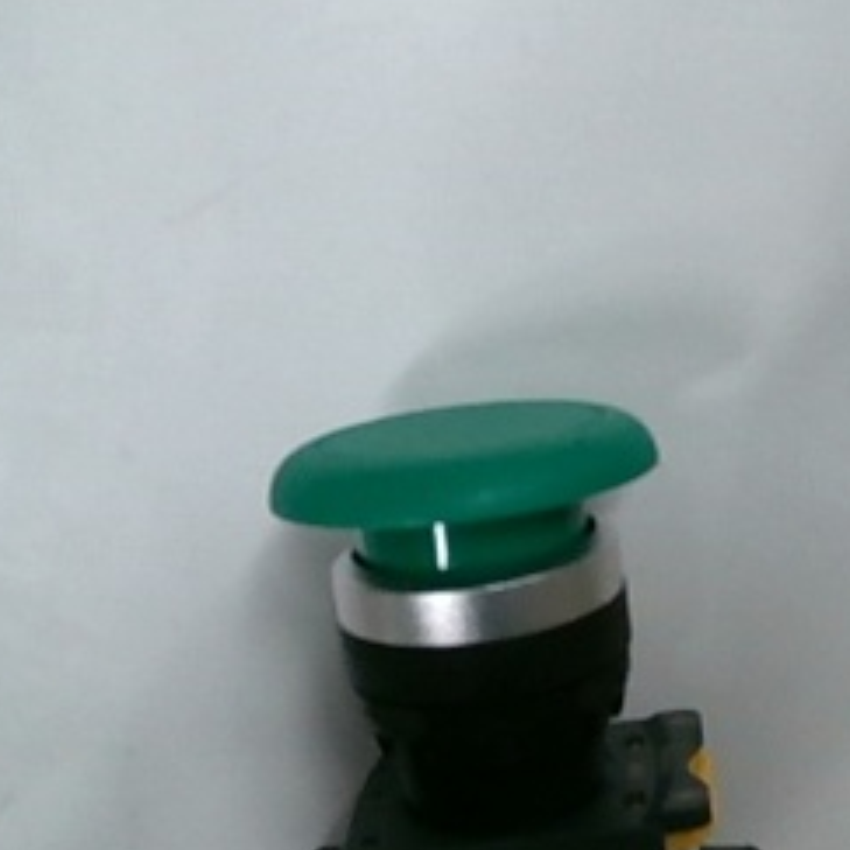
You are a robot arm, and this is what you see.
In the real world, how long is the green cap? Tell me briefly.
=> I'd put the green cap at 3.4 centimeters.
